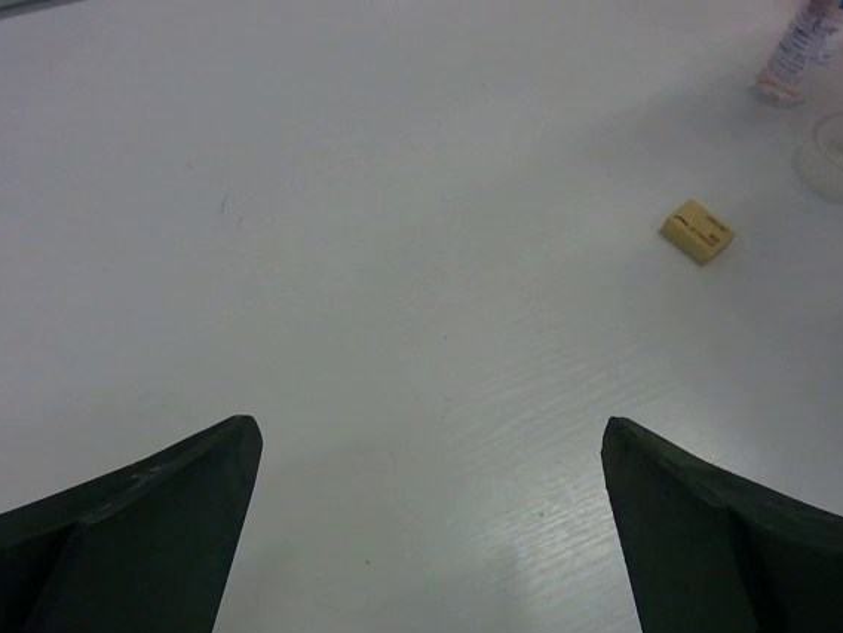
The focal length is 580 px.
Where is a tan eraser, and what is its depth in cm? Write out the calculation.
Position in the image: (699, 231)
Edges: (672, 212), (721, 252)
Apparent span = √((721 - 672)² + (252 - 212)²) = 63 px
True span ≈ 3.3 cm
Distance from the camera = focal length × true span / apparent span = 580 × 3.3 / 63 = 30.4 cm
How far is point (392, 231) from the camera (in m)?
0.322
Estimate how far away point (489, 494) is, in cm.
26.2
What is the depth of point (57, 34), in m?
0.387
